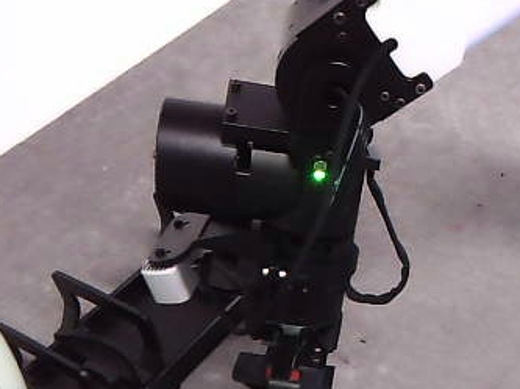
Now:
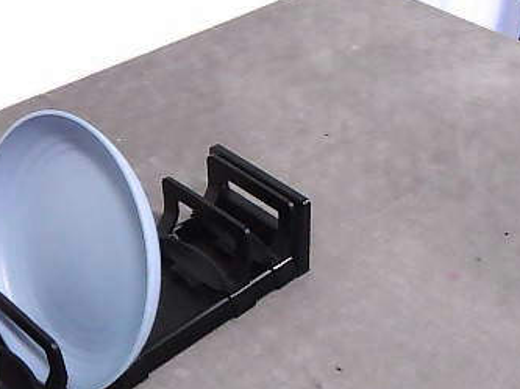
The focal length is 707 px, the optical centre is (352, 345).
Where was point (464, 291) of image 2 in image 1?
[471, 239]
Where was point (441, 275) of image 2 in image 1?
[445, 229]
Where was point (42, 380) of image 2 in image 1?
out of view
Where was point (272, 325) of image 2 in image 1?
hidden
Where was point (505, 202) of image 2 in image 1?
[494, 144]
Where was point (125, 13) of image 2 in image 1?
[85, 44]
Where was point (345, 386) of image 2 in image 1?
[373, 356]
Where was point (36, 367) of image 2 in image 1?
out of view
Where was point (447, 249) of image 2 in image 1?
[446, 202]
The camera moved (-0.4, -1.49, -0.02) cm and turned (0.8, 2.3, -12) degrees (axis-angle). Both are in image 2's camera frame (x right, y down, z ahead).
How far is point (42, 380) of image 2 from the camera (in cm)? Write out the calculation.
In image 1: out of view, so can't triangulate
Depth by eye ≈ 51.7 cm
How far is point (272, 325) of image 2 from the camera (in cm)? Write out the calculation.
In image 1: hidden, so can't triangulate
Depth by eye ≈ 60.0 cm
